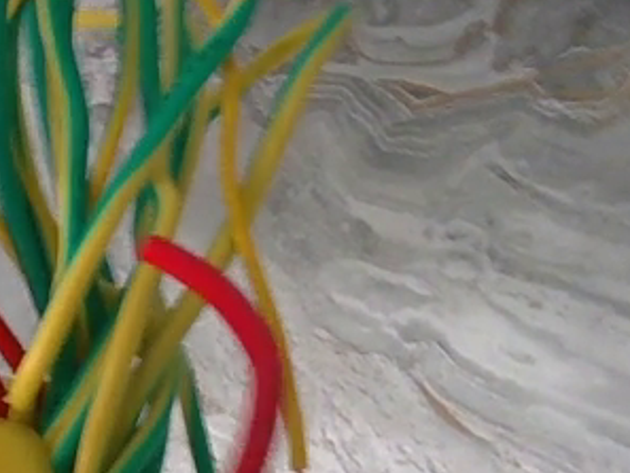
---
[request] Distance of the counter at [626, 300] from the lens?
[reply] 0.179 m
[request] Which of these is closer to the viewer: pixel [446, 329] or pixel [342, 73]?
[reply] Pixel [446, 329]
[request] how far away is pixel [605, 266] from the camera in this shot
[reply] 0.184 m
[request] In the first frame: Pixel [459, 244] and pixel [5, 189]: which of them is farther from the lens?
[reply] Pixel [459, 244]
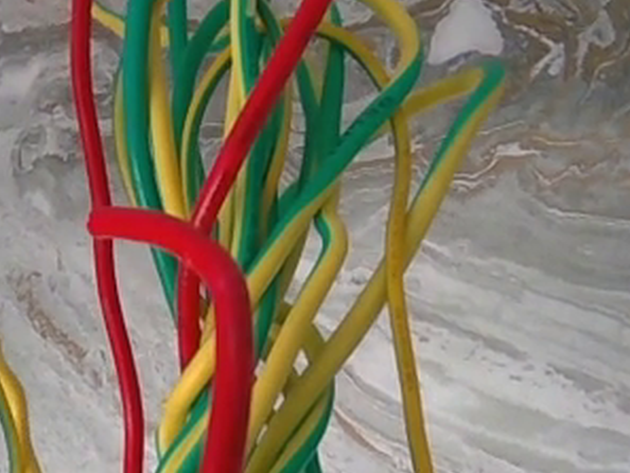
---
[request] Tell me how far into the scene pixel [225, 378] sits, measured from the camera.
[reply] 0.060 m
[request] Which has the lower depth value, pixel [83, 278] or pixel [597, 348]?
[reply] Pixel [597, 348]
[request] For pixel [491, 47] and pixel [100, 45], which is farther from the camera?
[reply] Pixel [100, 45]
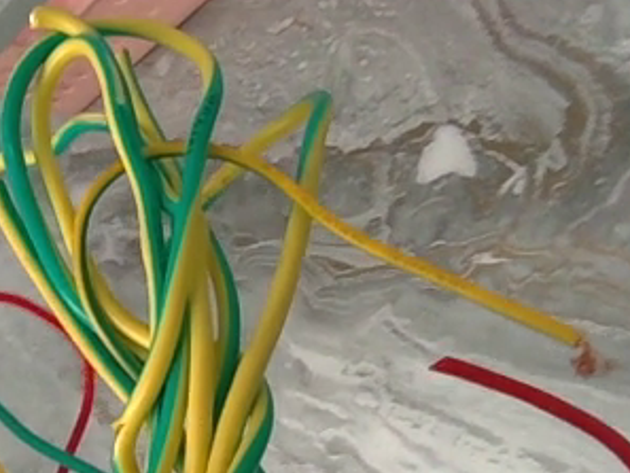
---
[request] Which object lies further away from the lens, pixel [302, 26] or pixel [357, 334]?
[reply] Pixel [302, 26]
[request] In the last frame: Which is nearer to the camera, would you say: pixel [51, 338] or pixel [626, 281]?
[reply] Pixel [626, 281]
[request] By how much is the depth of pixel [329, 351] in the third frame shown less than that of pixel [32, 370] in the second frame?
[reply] 0.059 m
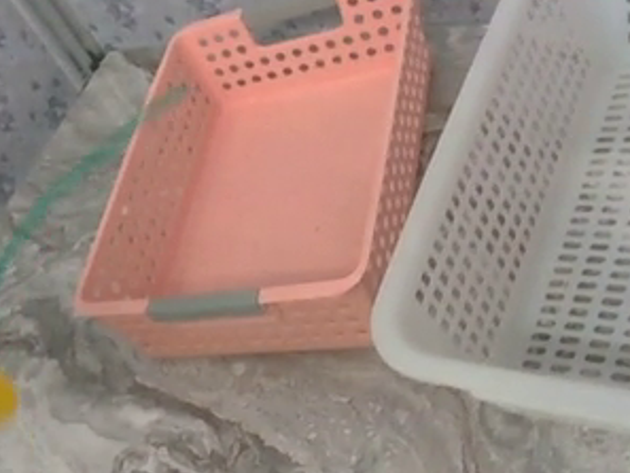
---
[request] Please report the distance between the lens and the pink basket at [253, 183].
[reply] 0.682 m
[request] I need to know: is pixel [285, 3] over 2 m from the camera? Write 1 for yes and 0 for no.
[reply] 0
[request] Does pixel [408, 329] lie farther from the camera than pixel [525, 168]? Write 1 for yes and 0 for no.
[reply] 0
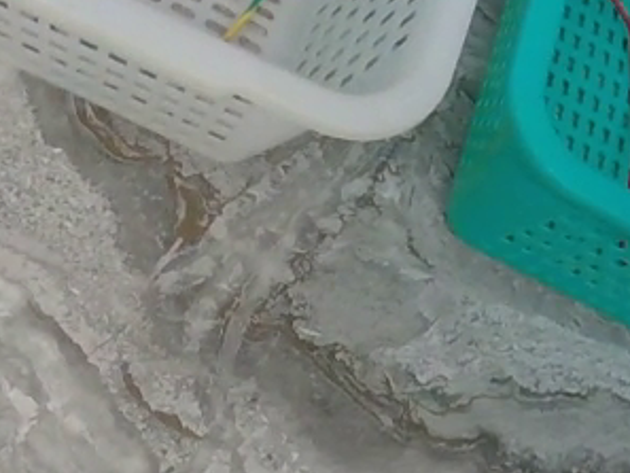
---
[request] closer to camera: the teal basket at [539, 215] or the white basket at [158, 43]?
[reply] The white basket
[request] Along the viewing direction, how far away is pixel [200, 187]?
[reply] 0.339 m
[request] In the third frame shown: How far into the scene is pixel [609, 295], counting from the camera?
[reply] 0.219 m
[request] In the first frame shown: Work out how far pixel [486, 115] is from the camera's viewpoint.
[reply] 0.208 m
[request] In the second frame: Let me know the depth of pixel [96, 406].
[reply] 0.310 m
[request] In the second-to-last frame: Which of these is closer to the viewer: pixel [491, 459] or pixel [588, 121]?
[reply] Pixel [491, 459]
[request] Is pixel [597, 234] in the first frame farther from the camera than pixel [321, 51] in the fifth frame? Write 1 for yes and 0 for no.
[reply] 0
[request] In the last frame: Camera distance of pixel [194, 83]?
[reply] 0.235 m
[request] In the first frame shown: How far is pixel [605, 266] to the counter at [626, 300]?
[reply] 0.009 m
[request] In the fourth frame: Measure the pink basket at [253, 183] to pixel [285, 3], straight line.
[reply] 0.142 m
